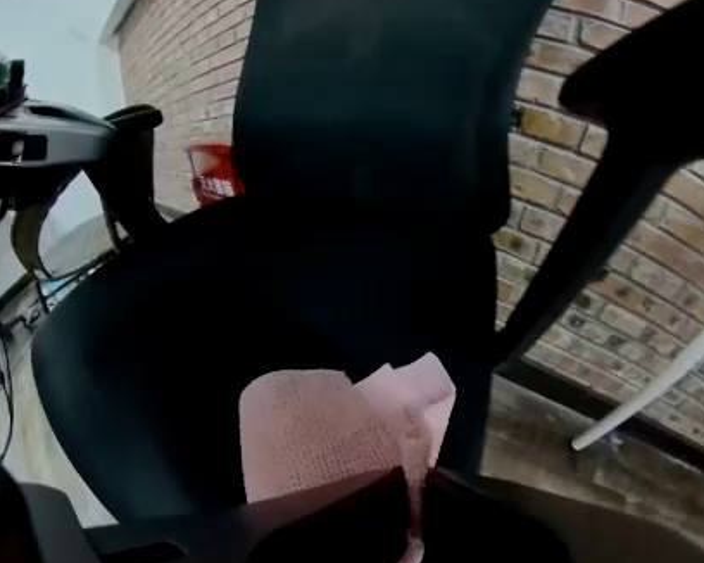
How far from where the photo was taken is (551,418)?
0.501 m

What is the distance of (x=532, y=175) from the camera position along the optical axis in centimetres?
39.7

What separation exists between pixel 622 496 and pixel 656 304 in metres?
0.515

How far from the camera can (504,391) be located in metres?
0.592

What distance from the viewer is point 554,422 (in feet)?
1.611

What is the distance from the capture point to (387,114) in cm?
34.5

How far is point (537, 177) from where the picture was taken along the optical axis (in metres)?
0.393

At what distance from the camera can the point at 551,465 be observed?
41.4cm

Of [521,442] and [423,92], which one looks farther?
[521,442]

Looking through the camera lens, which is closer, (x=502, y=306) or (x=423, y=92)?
(x=423, y=92)

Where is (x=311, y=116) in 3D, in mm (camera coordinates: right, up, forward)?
(-71, 257, 398)

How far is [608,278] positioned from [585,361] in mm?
233

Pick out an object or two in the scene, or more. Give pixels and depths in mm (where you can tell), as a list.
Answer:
- cloth [325, 429]
- backrest [375, 120]: 356 mm

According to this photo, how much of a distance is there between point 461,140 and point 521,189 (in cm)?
21.1

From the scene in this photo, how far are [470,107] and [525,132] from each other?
0.599 ft

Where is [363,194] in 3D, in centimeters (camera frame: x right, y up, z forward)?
(1.5, 13.9, 42.0)

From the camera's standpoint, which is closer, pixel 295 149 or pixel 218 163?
pixel 295 149

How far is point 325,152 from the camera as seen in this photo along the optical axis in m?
0.414
